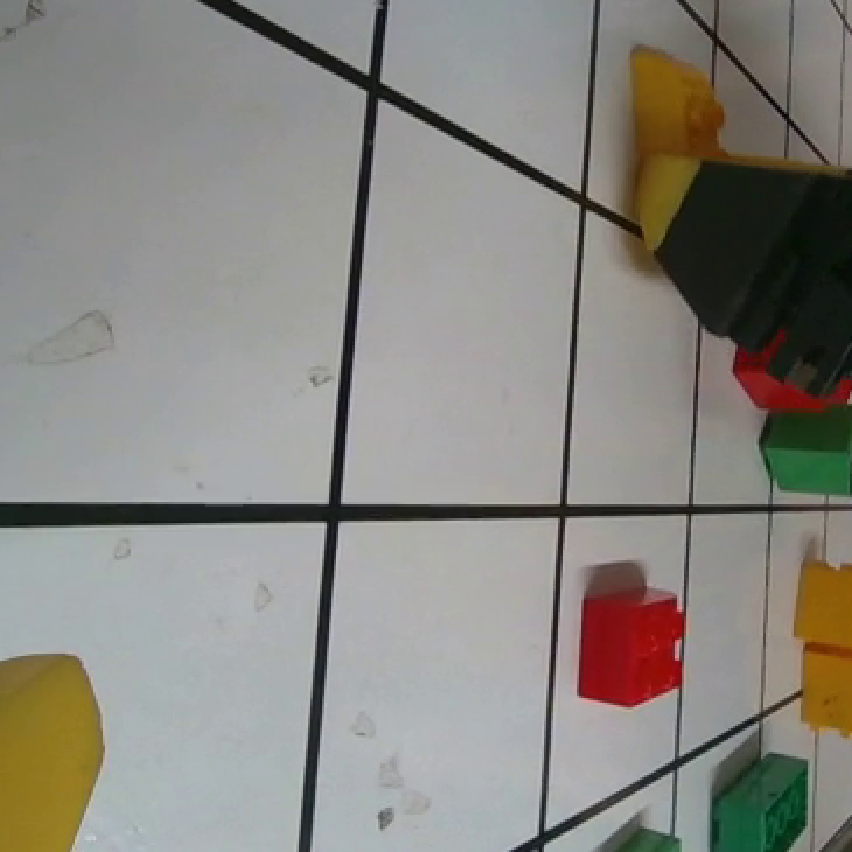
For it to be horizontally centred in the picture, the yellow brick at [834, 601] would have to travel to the left.
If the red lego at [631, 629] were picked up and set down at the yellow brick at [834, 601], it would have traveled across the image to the right.
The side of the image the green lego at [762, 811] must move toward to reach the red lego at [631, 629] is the left.
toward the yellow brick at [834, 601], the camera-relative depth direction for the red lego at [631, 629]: farther
